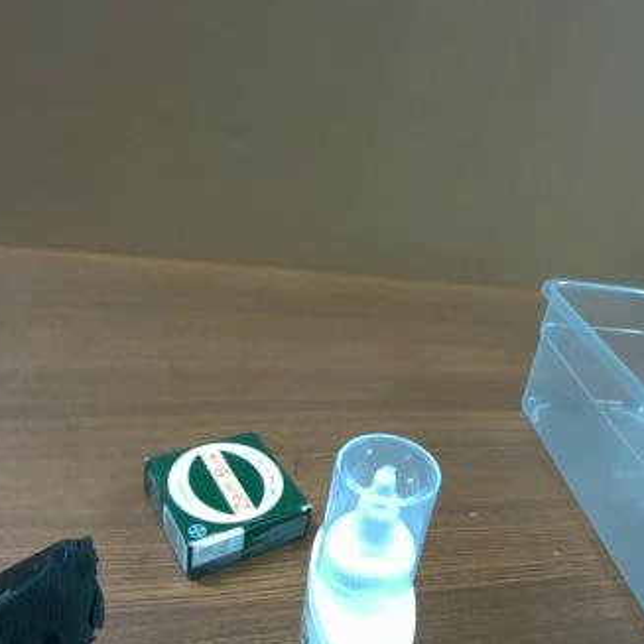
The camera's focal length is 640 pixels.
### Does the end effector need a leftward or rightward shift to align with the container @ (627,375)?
right

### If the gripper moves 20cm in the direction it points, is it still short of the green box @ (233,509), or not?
nope

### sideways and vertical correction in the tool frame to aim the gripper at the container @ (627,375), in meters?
0.120m right; 0.098m down

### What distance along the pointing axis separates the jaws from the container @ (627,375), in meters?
about 0.240m

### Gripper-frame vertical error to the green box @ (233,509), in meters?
0.134m down

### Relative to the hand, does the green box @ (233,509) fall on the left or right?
left

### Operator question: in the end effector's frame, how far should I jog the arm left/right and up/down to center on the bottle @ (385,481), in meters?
0.006m left; 0.040m down

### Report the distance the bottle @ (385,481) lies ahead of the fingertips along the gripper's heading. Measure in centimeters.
about 7.2cm

